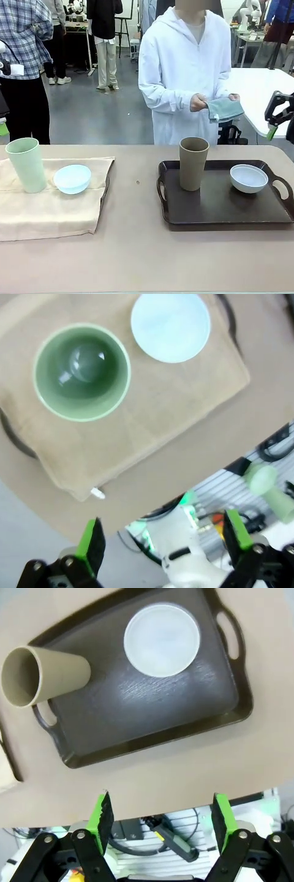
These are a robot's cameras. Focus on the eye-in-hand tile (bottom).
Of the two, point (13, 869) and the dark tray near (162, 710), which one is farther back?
Point (13, 869)

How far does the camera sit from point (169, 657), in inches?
14.2in

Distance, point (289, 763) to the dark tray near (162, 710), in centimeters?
27.5cm

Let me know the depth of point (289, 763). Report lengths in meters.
0.376m

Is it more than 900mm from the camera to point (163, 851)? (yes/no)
No

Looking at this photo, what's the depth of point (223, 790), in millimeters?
423mm

